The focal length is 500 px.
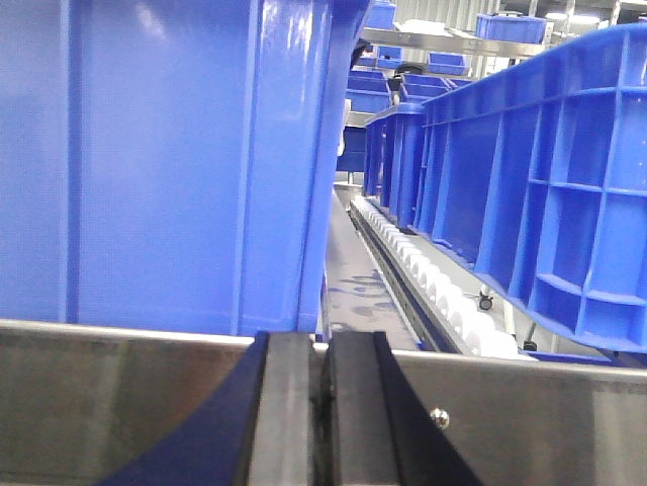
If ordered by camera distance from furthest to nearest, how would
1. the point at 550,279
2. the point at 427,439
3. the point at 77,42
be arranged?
the point at 550,279 → the point at 77,42 → the point at 427,439

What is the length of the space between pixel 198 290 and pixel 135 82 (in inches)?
3.65

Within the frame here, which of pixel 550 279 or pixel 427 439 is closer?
pixel 427 439

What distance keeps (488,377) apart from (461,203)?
278mm

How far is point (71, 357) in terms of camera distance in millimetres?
214

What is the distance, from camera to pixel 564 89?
28.9cm

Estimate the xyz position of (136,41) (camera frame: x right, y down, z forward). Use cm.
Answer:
(-6.9, -7.2, 20.1)

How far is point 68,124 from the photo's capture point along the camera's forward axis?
20.4 cm

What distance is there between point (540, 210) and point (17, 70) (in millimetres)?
274

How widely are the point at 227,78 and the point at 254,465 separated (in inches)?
6.42

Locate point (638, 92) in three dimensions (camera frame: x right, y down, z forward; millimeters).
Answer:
(158, -61, 240)

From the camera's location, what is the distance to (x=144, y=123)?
0.21 metres

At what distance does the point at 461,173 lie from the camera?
48.5cm

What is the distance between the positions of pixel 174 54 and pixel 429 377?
0.17 meters

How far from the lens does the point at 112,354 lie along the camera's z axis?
8.48 inches

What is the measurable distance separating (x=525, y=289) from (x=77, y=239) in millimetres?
258

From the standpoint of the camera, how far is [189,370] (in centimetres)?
21.8

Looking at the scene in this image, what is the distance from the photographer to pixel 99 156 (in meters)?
0.21

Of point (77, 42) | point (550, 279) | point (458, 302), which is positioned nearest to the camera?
point (77, 42)

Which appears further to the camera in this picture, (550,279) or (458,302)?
(458,302)

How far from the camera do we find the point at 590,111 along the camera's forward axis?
0.870 ft

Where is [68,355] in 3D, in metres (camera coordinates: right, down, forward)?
(-0.103, 0.058, 0.214)

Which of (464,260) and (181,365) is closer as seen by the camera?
(181,365)
